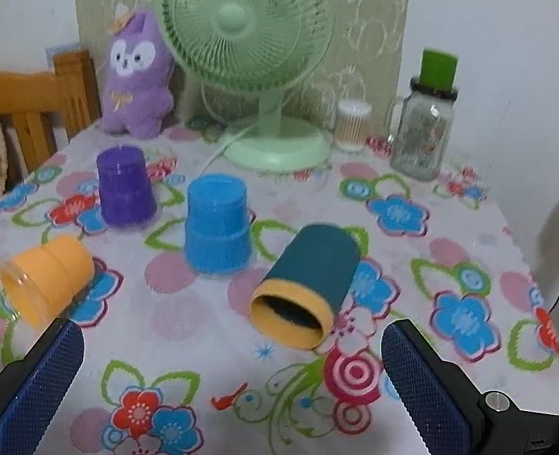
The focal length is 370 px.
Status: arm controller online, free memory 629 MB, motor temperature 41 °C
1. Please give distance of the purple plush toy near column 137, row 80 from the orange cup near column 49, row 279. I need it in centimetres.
39.1 centimetres
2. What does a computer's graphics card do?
It processes and renders the images shown on the screen.
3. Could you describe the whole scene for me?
A table with a colorful flower-patterned cloth holds several cups in purple, blue, orange and dark teal, some upright and some on their sides. Behind them are a pale green fan, a purple plush toy and a clear jar with a green top. Two dark gripper fingers reach in from the bottom corners.
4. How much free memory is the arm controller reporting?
The arm controller reports 629 MB of free memory.
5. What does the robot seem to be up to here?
Possibly picking up or stacking cups.
